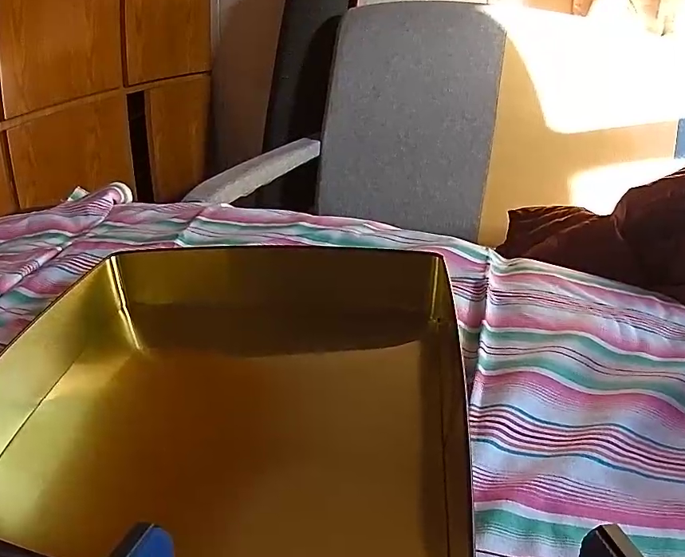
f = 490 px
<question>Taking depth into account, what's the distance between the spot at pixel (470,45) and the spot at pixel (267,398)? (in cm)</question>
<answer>90.8 centimetres or so.</answer>
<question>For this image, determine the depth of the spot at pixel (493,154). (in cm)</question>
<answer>94.9 centimetres, roughly.</answer>
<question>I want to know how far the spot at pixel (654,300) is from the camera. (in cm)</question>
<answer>About 42.0 centimetres from the camera.</answer>
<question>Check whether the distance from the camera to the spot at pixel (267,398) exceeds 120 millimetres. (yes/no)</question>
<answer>yes</answer>
